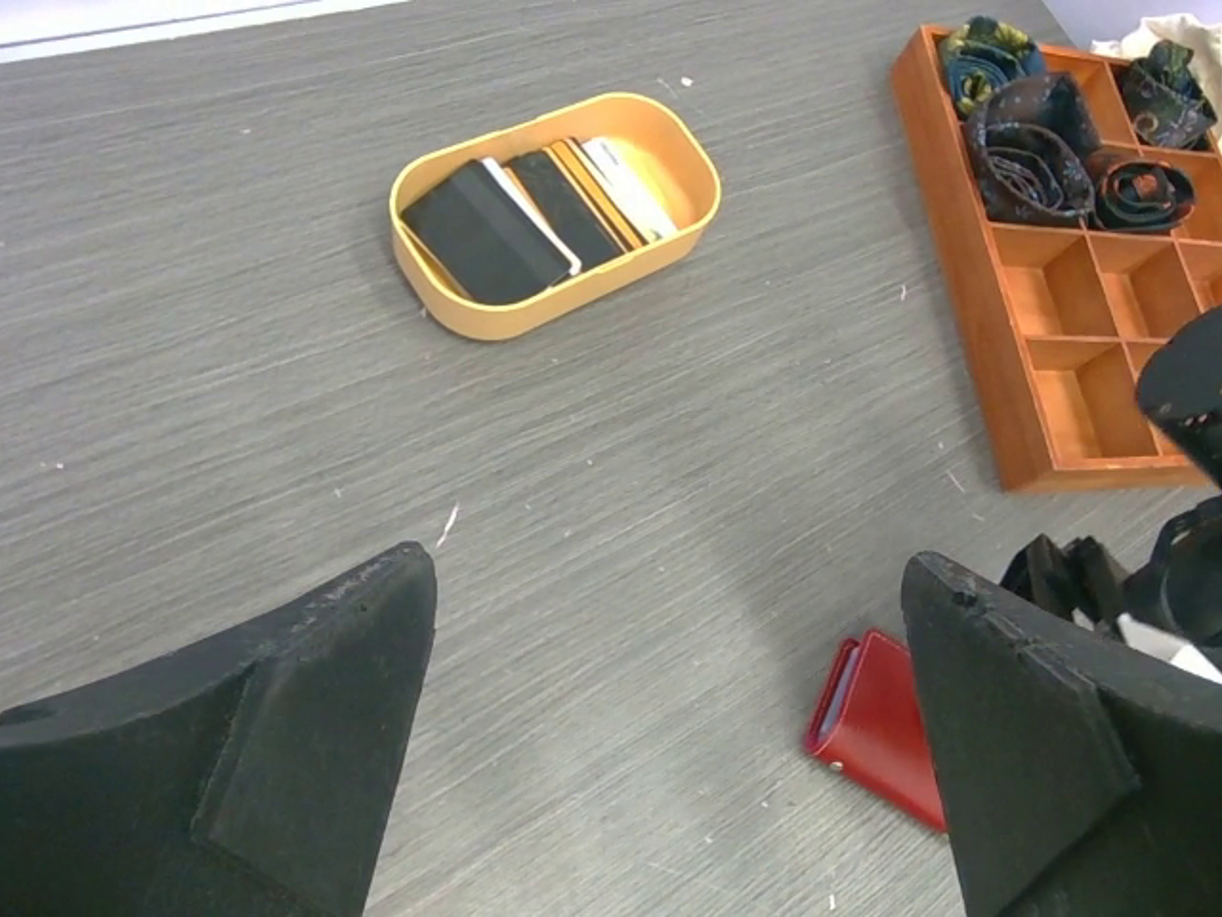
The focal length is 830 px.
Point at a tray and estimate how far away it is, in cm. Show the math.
Pixel: (621, 115)
Endpoints: (515, 127), (595, 298)
Size in pixels = √((595 − 515)² + (298 − 127)²) = 189 px
Real size ≈ 11.1 cm
Distance = focal length × real size / size in pixels = 830 × 11.1 / 189 = 48.7 cm
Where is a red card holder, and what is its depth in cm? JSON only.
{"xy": [867, 740], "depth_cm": 42.4}
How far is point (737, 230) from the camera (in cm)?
54.0
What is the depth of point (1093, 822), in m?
0.081
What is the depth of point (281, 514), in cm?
39.7
